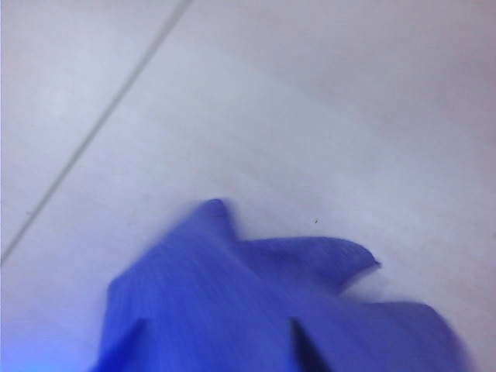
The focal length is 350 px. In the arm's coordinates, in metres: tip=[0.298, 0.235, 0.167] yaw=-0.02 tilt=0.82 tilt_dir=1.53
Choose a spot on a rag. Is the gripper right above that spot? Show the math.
Rag: at (256, 311)
Where the gripper would land: (234, 300)
Error right in the image: about 0.012 m
Error up in the image: about -0.006 m
Image right, in the arm's axes = (cos(yaw), sin(yaw)) = (cos(-0.02), sin(-0.02)) = (1.000, -0.020)
Image up, in the arm's axes = (-sin(yaw), cos(yaw)) = (0.020, 1.000)
Move = error right * image right + error up * image up = 0.012 * (1.000, -0.020) + (-0.006) * (0.020, 1.000) = (0.012, -0.006) m
New position = tip + move = (0.298, 0.235) + (0.012, -0.006) = (0.310, 0.229) m
Length of the move = sqrt(0.012^2 + (-0.006)^2) = 0.013 m
Lined up (within 0.02 m)? 0.013 < 0.02, so yes
